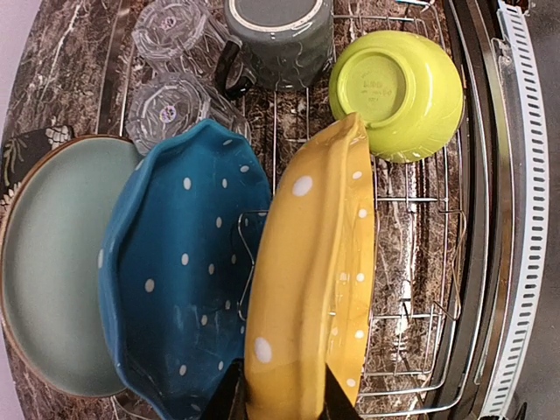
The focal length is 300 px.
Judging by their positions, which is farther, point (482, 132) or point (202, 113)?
point (482, 132)

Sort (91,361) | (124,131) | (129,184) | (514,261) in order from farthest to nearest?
1. (124,131)
2. (514,261)
3. (91,361)
4. (129,184)

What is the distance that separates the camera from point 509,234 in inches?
9.82

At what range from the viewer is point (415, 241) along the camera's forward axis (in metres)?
0.27

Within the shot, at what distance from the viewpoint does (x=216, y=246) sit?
0.20 meters

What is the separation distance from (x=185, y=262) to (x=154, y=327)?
4.4 centimetres

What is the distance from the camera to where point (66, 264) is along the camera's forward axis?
15.6 cm

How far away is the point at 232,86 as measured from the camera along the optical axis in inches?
10.25

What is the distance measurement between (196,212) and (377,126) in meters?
0.14

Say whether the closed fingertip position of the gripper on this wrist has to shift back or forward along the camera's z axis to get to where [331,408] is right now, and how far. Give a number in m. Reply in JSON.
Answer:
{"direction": "back", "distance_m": 0.031}

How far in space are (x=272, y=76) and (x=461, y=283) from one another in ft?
0.89

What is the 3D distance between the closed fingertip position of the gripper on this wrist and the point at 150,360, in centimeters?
8.0

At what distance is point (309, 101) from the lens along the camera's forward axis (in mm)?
289

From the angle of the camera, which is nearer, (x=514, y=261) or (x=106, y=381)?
(x=106, y=381)

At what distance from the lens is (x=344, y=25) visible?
283 millimetres

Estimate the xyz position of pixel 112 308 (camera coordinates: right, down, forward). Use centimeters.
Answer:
(-6.4, 3.9, 10.5)

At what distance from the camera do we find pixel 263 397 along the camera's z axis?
6.9 centimetres

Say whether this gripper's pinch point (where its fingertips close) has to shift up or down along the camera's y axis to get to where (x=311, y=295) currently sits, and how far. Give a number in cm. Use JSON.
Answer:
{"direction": "up", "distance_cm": 3.4}

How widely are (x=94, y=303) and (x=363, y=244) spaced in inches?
7.64

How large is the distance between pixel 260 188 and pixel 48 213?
0.17m

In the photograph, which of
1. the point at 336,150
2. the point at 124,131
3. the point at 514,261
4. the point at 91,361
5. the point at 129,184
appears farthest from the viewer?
the point at 124,131

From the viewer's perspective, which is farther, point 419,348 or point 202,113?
point 419,348

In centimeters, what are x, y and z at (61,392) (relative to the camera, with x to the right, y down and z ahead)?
(-13.3, 11.4, 13.2)

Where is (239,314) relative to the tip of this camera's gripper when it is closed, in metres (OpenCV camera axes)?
(-0.028, 0.027, 0.133)

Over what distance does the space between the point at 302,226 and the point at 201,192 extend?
0.12 metres

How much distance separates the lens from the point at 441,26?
263mm

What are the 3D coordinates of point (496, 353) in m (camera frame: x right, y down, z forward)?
(0.253, 0.161, 0.247)
